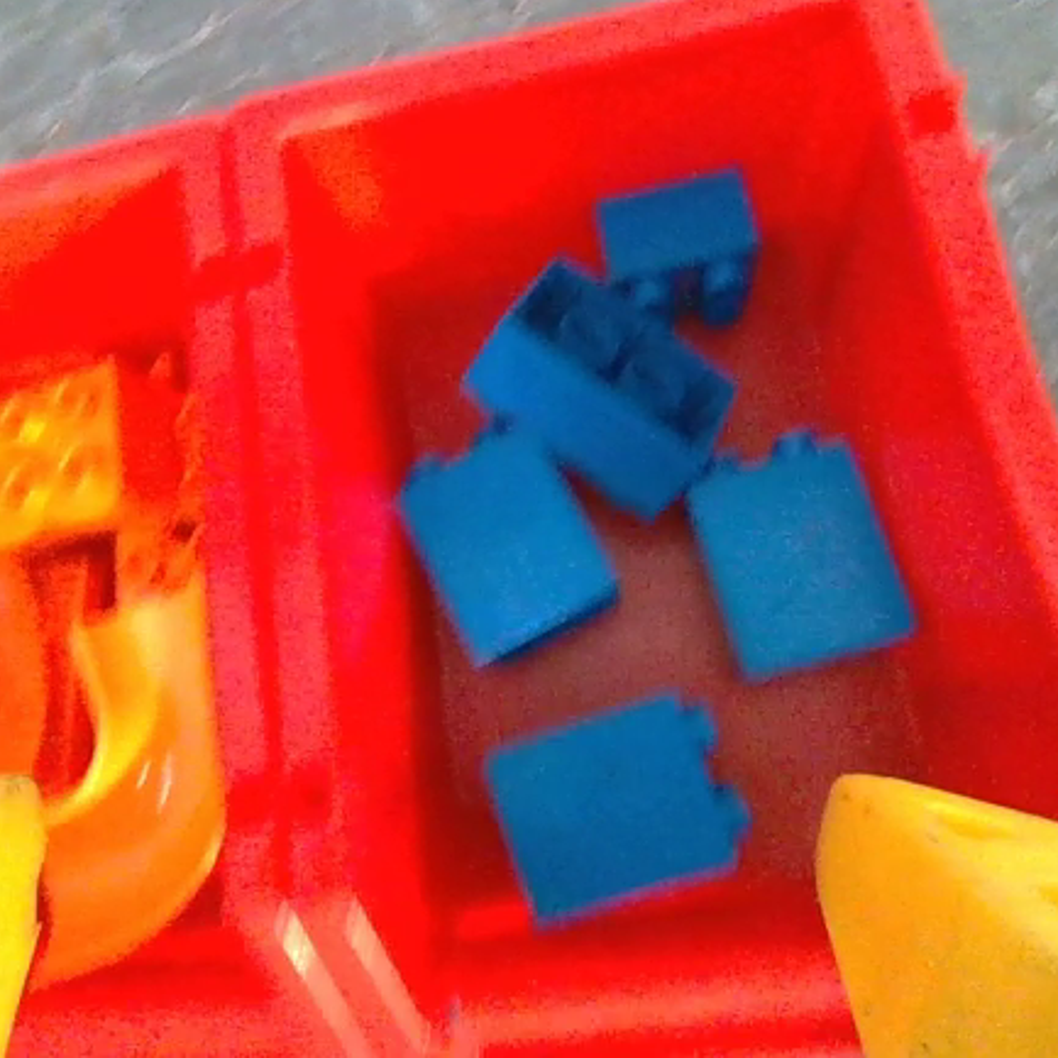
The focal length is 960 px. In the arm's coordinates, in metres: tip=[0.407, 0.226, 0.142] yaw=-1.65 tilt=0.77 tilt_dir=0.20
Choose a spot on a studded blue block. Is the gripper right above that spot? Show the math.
Studded blue block: at (678, 240)
Spot straight below the gripper: (554, 781)
Offset right in the picture ~ 0.029 m
Offset up in the picture ~ 0.107 m
Picture right, in the arm's axes = (cos(yaw), sin(yaw)) = (cos(-1.65), sin(-1.65)) = (-0.079, -0.997)
Picture up, in the arm's axes = (-sin(yaw), cos(yaw)) = (0.997, -0.079)
Move = offset right * picture right + offset up * picture up = 0.029 * (-0.079, -0.997) + 0.107 * (0.997, -0.079) = (0.104, -0.037) m
Target = tip + move = (0.407, 0.226) + (0.104, -0.037) = (0.511, 0.189) m
Length of the move = sqrt(0.104**2 + (-0.037)**2) = 0.110 m
Lined up (within 0.02 m)? 0.110 >= 0.02, so no
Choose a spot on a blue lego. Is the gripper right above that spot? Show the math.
Blue lego: at (575, 367)
Spot straight below the gripper: (554, 781)
Offset right in the picture ~ 0.008 m
Offset up in the picture ~ 0.076 m
Picture right, in the arm's axes = (cos(yaw), sin(yaw)) = (cos(-1.65), sin(-1.65)) = (-0.079, -0.997)
Picture up, in the arm's axes = (-sin(yaw), cos(yaw)) = (0.997, -0.079)
Move = offset right * picture right + offset up * picture up = 0.008 * (-0.079, -0.997) + 0.076 * (0.997, -0.079) = (0.075, -0.014) m
Target = tip + move = (0.407, 0.226) + (0.075, -0.014) = (0.482, 0.212) m
Length of the move = sqrt(0.075**2 + (-0.014)**2) = 0.076 m
Lined up (within 0.02 m)? 0.076 >= 0.02, so no
